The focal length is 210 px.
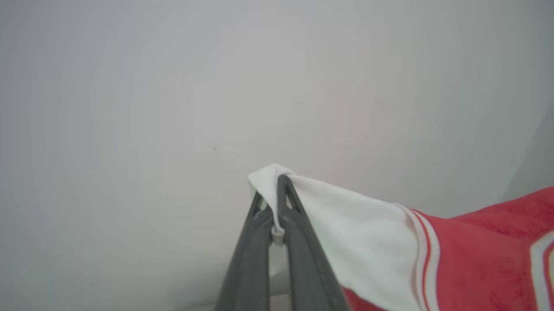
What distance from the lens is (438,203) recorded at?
1.897 ft

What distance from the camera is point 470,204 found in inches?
23.68

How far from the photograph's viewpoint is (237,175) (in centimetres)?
43.8

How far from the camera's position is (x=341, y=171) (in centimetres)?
48.0

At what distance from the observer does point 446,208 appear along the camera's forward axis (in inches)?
23.25

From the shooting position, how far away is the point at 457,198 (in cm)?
58.7
